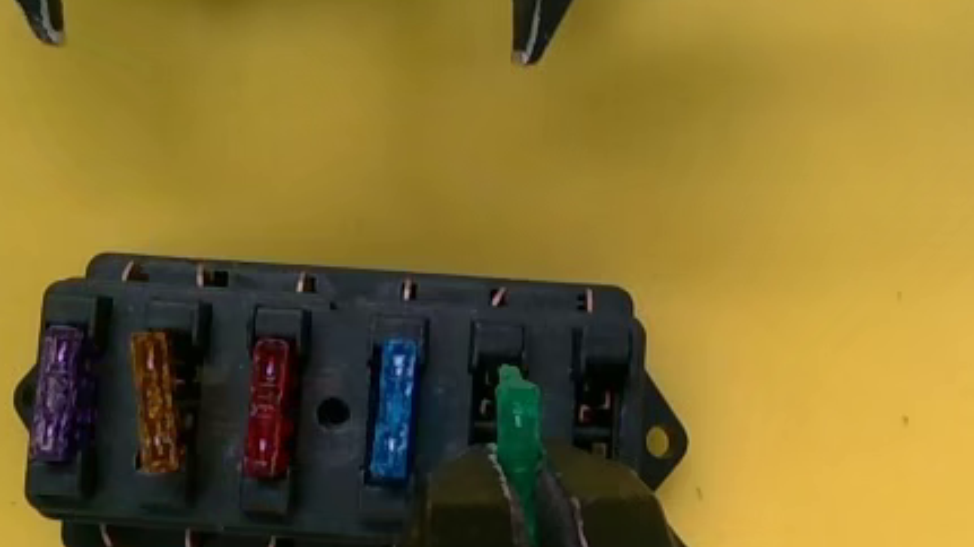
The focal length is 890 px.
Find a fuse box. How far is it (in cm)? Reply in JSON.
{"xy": [224, 412], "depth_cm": 12.7}
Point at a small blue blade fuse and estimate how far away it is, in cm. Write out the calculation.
Pixel: (389, 455)
Endpoints: (388, 483), (400, 341)
Size in pixels = sqrt((400 - 388)^2 + (483 - 341)^2) = 143 px
Physical size ≈ 1.9 cm
Depth = focal length * physical size / size in pixels = 890 * 1.9 / 143 = 11.8 cm
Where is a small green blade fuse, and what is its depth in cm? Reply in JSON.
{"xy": [520, 405], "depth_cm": 9.9}
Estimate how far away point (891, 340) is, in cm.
15.5
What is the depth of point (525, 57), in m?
0.141
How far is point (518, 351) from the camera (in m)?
0.125
